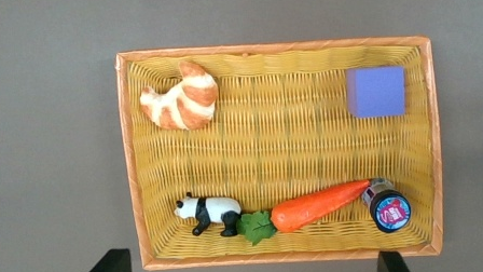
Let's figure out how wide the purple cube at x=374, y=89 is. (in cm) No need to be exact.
7 centimetres
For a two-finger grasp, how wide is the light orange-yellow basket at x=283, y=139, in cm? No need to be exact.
About 28 centimetres.
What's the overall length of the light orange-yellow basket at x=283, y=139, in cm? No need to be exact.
Somewhere around 40 centimetres.
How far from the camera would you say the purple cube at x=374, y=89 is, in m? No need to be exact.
Close to 0.52 metres.
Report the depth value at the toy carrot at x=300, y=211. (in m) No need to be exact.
It's roughly 0.57 metres from the lens.
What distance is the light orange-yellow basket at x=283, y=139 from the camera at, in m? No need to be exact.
I'd say 0.59 metres.
